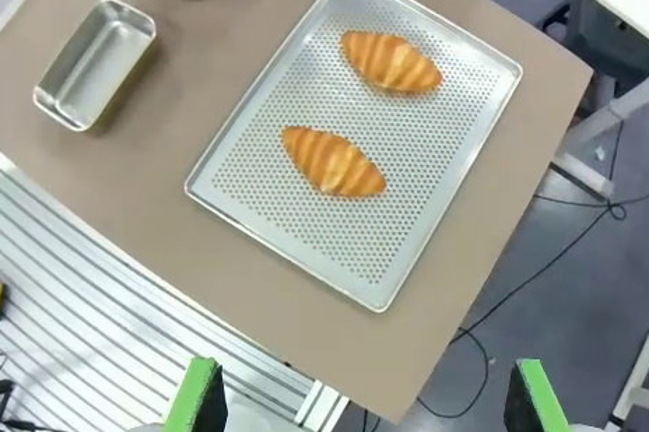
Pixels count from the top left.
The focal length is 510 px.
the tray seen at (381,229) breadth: 311 mm
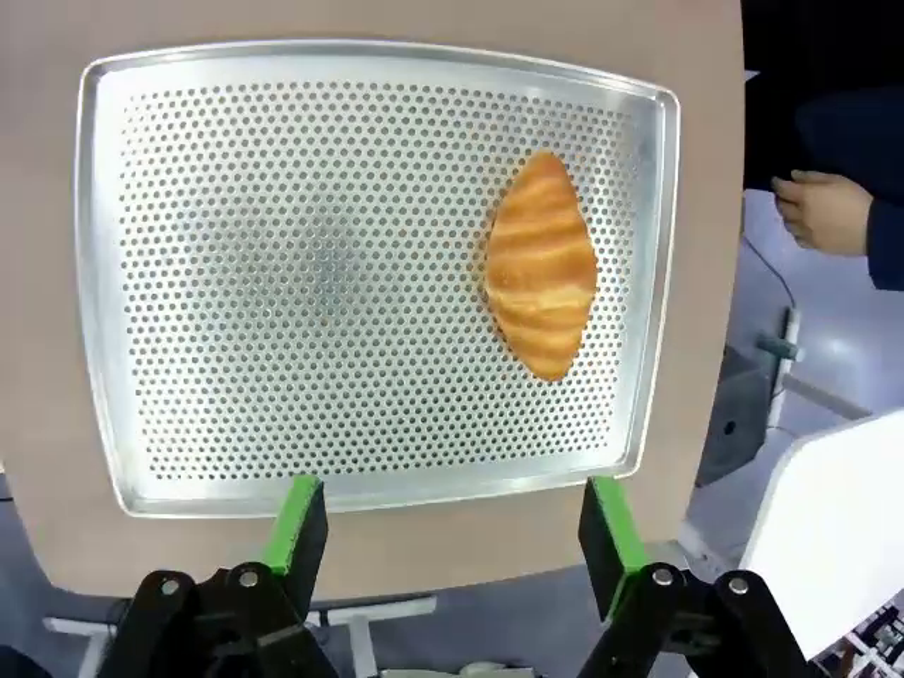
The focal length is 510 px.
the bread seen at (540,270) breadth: 69 mm
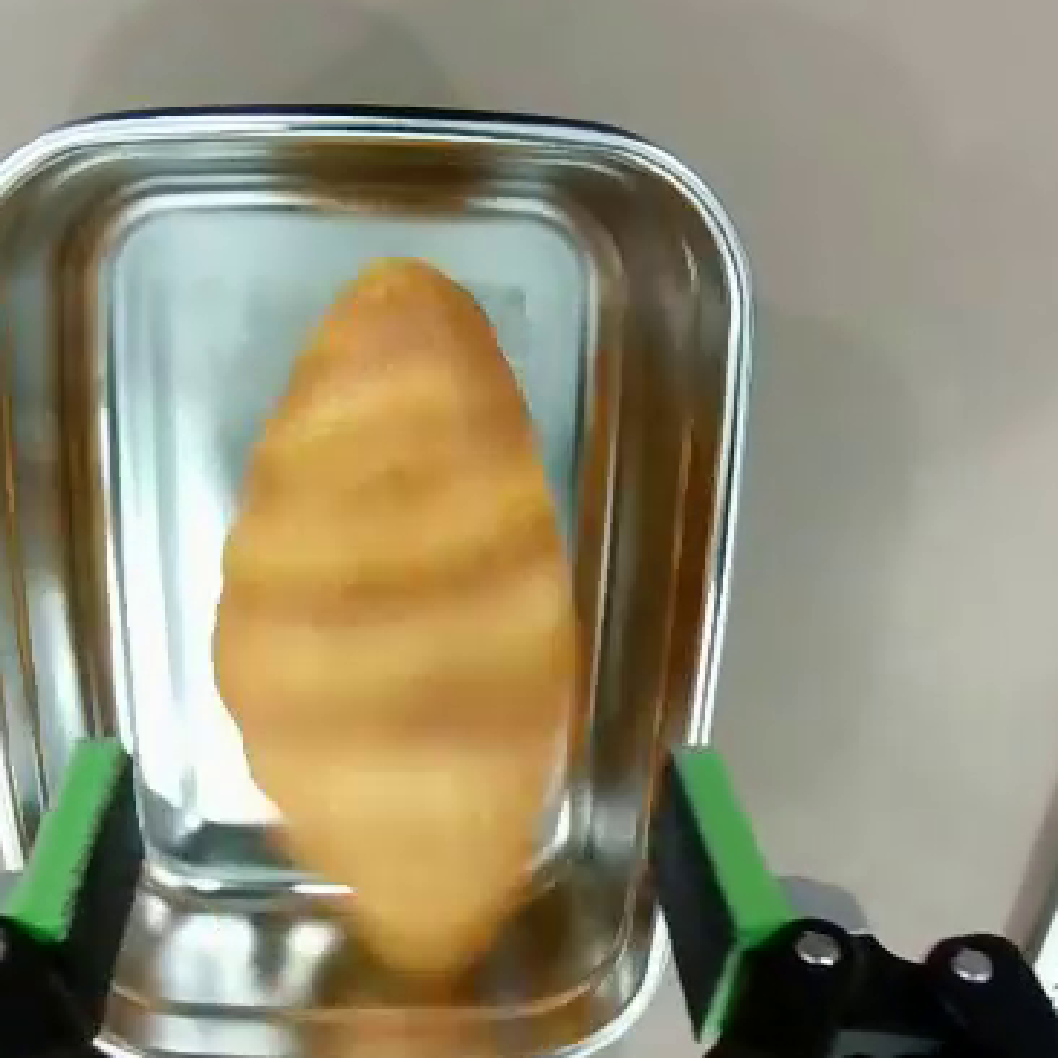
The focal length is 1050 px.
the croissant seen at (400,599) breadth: 66 mm
